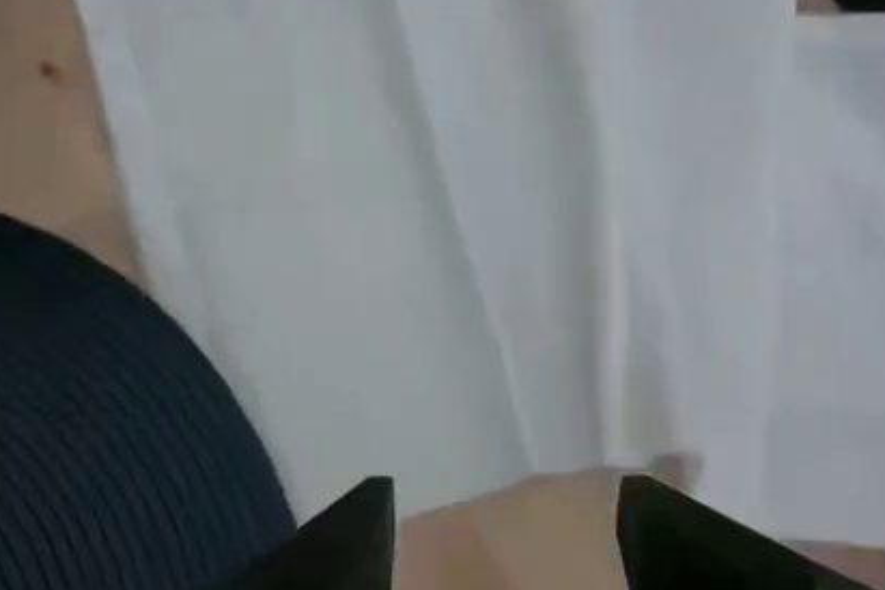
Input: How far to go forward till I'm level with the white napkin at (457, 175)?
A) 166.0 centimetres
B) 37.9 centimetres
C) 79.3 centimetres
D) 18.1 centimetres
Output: D
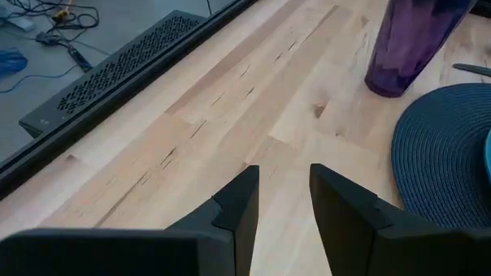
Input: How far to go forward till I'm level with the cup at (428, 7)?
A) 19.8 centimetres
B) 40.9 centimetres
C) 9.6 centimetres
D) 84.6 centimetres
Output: A
